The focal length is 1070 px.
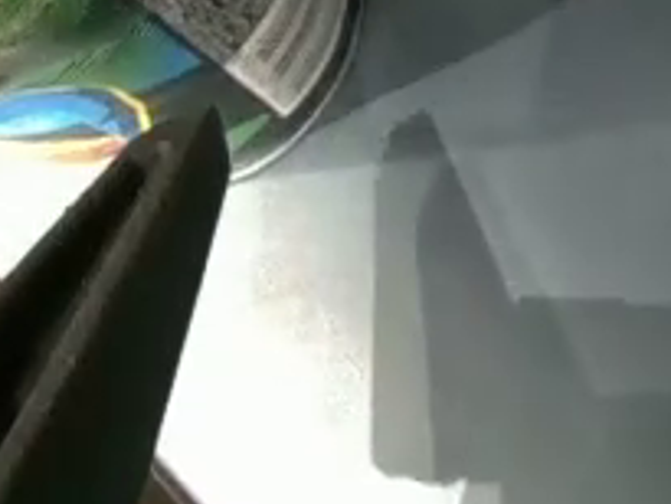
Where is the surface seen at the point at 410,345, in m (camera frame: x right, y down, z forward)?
(0.013, 0.016, 0.184)

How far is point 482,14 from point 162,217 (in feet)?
0.323

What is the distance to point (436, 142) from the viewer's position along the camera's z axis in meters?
0.186

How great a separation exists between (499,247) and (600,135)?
0.026 m

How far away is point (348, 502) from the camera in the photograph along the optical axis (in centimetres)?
18.4

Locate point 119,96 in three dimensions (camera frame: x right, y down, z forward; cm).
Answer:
(-2.5, -1.9, 13.7)

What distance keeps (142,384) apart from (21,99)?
0.138 feet

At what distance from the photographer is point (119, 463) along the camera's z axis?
9.9 centimetres

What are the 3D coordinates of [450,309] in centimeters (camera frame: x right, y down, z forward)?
(2.0, 1.0, 18.3)

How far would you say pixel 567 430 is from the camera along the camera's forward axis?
0.177 metres

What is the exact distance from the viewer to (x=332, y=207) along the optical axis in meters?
0.189

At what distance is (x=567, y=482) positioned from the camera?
0.177m

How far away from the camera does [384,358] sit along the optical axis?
18.5 centimetres

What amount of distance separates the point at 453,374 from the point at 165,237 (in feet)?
0.280

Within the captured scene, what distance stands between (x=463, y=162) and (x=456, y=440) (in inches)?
1.84

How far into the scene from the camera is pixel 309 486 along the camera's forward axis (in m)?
0.185

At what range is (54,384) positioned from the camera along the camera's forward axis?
0.086 meters

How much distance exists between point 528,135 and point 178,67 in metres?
0.068
